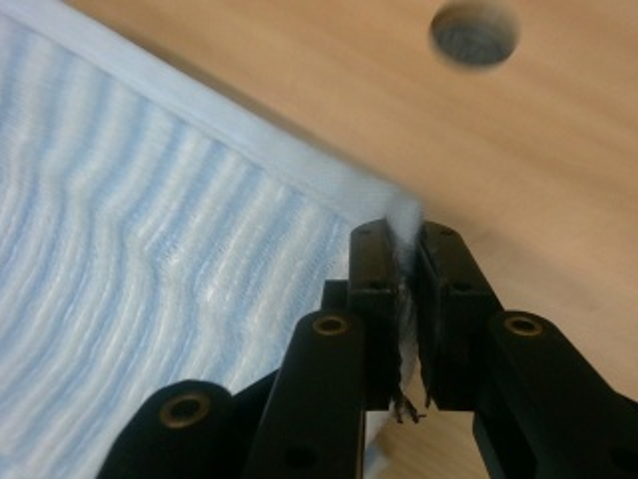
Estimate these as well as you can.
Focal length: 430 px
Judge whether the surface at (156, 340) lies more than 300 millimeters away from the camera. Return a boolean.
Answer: false
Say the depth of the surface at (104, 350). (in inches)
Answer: 8.4 inches, roughly.
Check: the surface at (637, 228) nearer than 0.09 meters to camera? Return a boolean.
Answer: false
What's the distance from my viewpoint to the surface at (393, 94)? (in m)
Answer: The surface at (393, 94) sits about 0.242 meters away.
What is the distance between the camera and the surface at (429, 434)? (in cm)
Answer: It's about 19.1 centimeters away.
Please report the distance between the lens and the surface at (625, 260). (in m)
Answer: I'd say 0.201 meters.
